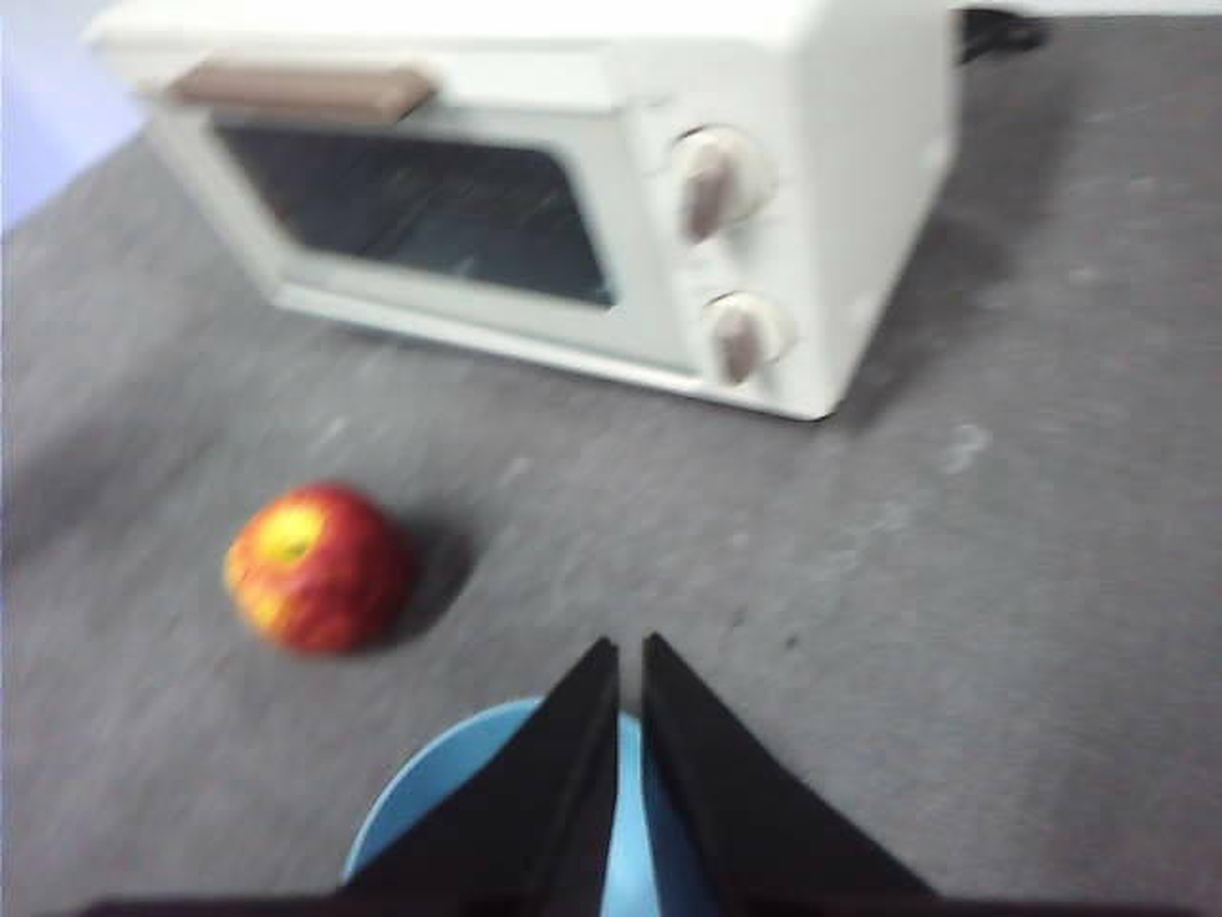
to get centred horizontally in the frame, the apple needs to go right.
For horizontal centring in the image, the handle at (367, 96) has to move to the right.
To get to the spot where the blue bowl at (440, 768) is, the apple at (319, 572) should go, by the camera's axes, 6cm right, 6cm down and 6cm back.
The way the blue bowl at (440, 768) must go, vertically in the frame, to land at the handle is up.
